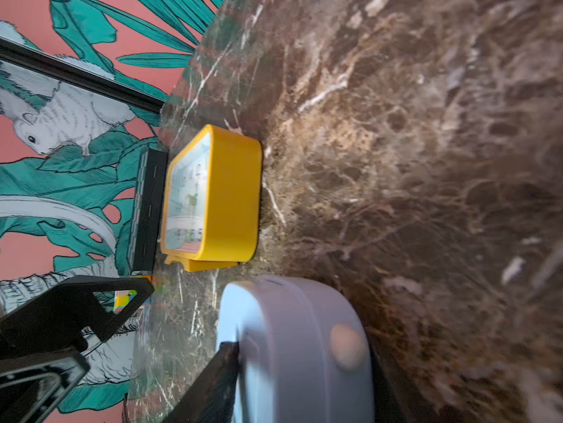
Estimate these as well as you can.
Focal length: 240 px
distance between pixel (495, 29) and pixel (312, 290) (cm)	11
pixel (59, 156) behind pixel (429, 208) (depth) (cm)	50
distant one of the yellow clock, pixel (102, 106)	pixel (102, 106)
